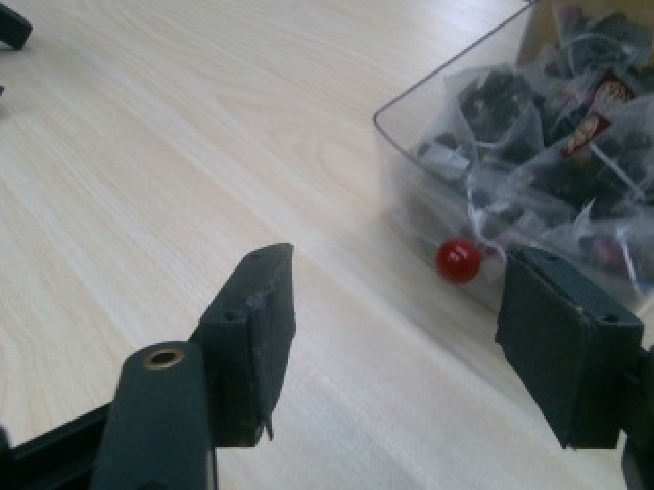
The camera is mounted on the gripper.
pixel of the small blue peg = not in frame
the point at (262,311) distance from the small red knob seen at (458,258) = 4.1 inches
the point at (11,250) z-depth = 8.3 inches
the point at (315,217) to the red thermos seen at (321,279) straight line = red thermos not visible
